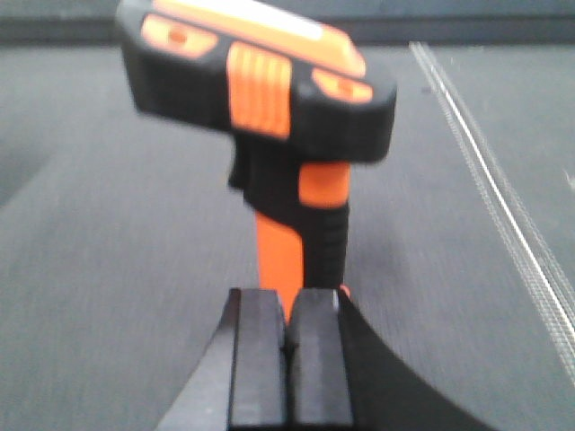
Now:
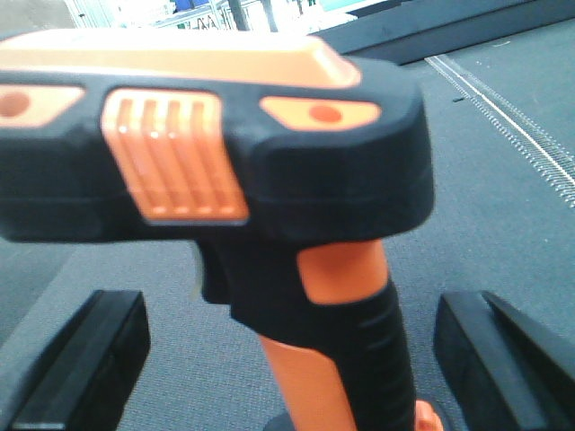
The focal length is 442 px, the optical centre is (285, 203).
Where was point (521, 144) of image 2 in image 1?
[462, 140]
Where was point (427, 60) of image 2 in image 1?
[410, 45]
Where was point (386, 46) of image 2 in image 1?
[381, 23]
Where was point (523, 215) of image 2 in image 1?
[446, 193]
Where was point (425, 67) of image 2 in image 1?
[407, 52]
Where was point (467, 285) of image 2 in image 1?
[392, 233]
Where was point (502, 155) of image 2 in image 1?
[446, 146]
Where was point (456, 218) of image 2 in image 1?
[398, 185]
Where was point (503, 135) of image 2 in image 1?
[451, 129]
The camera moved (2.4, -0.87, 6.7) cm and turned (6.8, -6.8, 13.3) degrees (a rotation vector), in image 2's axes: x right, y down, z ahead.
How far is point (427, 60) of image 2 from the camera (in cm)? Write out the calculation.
Match in image 1: (410, 45)
Lens distortion: small
Without the rotation = (410, 45) rotated by (-6.8, 6.8, -13.3) degrees = (428, 67)
Shift in y = 67 - 60 = 7 px, too small to triangulate
Estimated depth ~ 65.4 cm
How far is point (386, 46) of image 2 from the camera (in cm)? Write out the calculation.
Match in image 1: (381, 23)
Lens distortion: small
Without the rotation = (381, 23) rotated by (-6.8, 6.8, -13.3) degrees = (394, 55)
Shift in y = 55 - 46 = 9 px, too small to triangulate
Estimated depth ~ 67.0 cm
